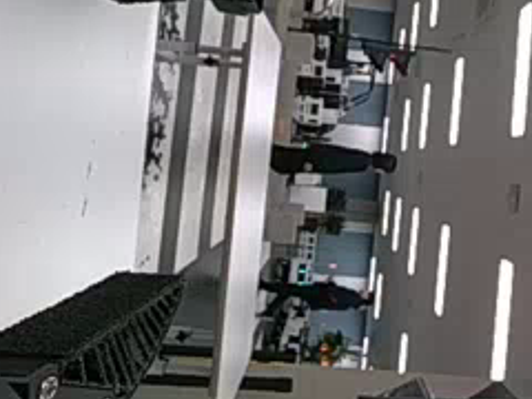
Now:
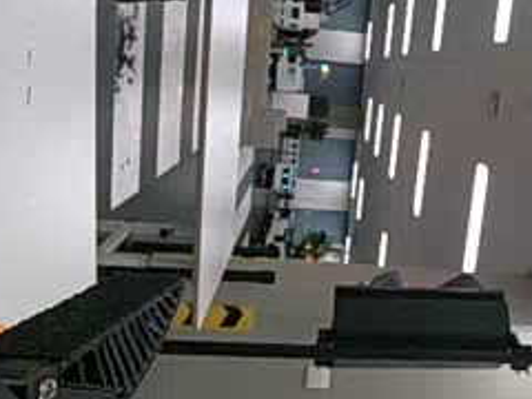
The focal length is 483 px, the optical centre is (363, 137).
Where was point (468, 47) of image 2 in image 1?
[485, 141]
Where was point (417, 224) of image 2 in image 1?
[440, 325]
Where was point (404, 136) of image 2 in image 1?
[423, 230]
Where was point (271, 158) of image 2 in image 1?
[287, 253]
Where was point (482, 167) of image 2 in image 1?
[506, 263]
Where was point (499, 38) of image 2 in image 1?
[516, 132]
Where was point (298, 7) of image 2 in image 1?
[317, 104]
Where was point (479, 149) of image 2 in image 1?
[502, 245]
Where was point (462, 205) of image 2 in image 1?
[486, 304]
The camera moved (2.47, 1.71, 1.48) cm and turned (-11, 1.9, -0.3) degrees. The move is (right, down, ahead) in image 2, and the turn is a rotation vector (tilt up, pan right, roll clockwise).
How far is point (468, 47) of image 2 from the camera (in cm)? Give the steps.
In image 1: (485, 141)
Lens distortion: small
Without the rotation = (485, 141) rotated by (11, -1.9, 0.3) degrees = (470, 48)
Disparity in x = 470 - 468 = 2 px, too small to triangulate
Depth ≈ 547.9 cm
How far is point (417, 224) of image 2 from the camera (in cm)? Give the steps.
In image 1: (440, 325)
Lens distortion: small
Without the rotation = (440, 325) rotated by (11, -1.9, 0.3) degrees = (419, 224)
Disparity in x = 419 - 417 = 2 px, too small to triangulate
Depth ≈ 700.1 cm
